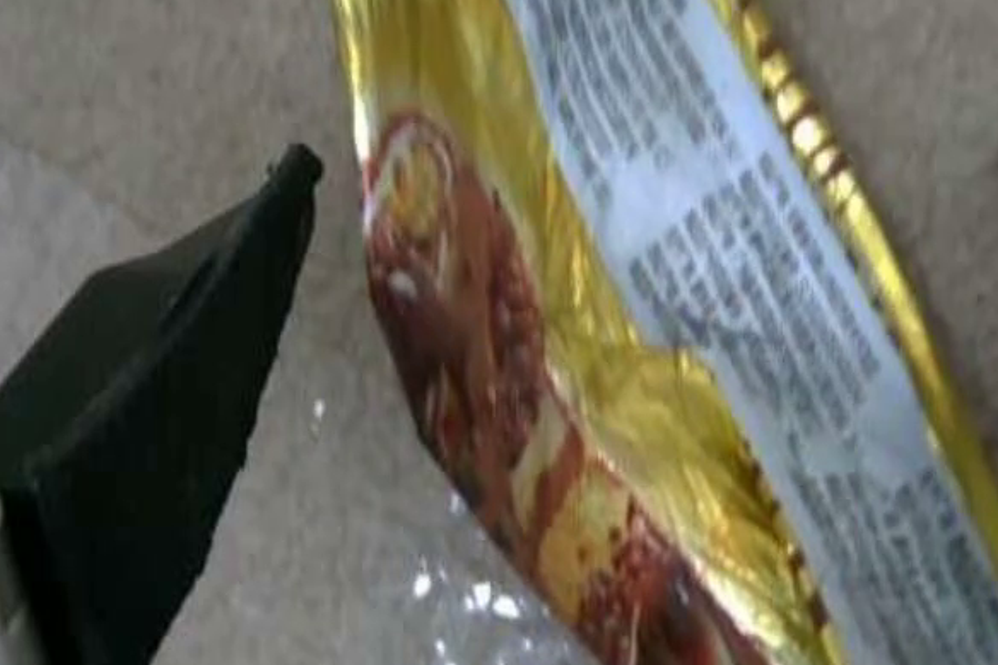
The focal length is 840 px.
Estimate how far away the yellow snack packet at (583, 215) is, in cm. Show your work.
Actual span ≈ 6.7 cm
Endpoints: (375, 308), (819, 112)
Apparent span = √((819 − 375)² + (308 − 112)²) = 485 px
Distance from the camera = focal length × actual span / apparent span = 840 × 6.7 / 485 = 11.6 cm
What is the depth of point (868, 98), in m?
0.127
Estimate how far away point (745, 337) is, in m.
0.119
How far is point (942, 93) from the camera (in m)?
0.124
